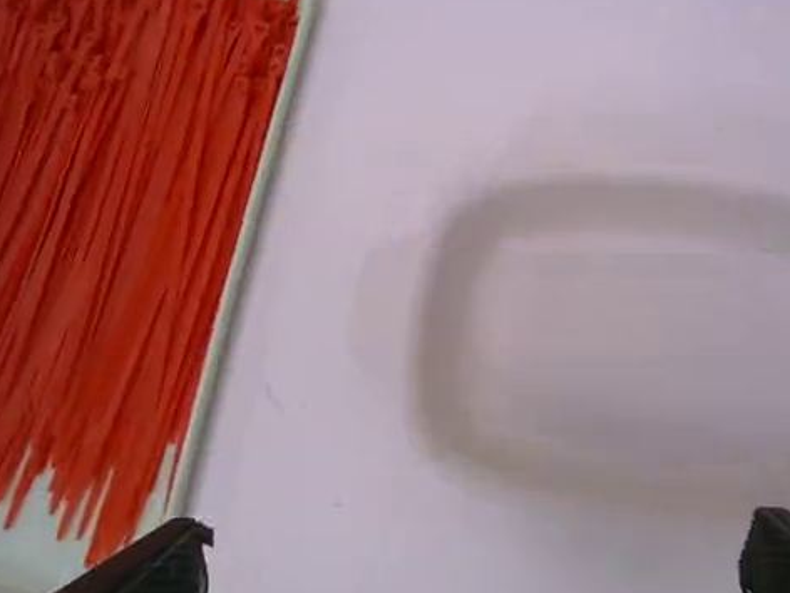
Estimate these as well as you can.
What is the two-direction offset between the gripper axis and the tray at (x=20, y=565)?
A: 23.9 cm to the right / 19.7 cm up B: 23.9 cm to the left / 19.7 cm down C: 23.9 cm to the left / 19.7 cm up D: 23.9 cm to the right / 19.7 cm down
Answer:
B
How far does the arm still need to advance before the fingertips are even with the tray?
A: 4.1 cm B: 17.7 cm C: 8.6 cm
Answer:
B
